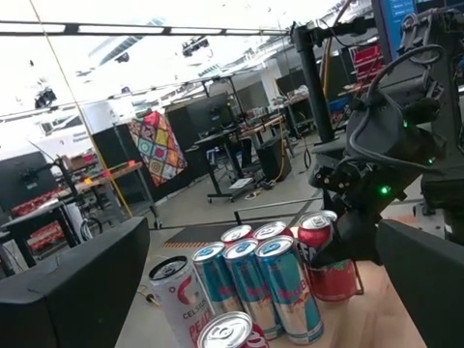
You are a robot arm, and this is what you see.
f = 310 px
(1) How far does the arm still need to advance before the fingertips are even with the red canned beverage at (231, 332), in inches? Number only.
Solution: 5.0
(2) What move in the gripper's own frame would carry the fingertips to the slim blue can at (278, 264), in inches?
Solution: right: 1.6, then down: 6.9, then forward: 8.9
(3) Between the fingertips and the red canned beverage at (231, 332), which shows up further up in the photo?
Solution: the fingertips
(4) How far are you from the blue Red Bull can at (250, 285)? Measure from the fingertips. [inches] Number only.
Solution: 13.1
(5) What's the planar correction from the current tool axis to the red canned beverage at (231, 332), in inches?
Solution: left: 0.6, then down: 7.1
